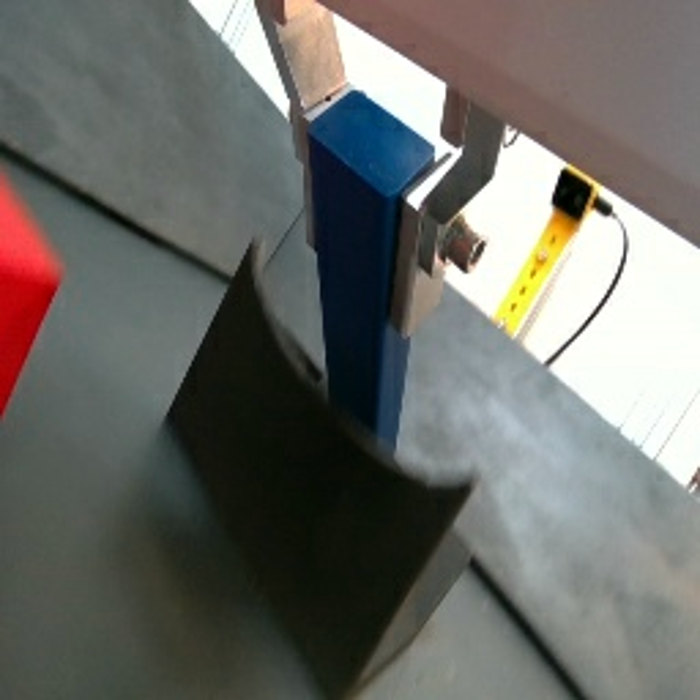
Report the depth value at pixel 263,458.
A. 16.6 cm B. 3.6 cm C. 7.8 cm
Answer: A
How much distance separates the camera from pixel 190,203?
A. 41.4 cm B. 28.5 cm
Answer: A
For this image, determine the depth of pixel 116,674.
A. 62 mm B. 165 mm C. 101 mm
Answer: C
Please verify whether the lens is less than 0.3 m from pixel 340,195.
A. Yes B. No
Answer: A
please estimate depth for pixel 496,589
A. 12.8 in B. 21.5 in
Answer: A
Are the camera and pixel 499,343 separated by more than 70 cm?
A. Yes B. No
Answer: B
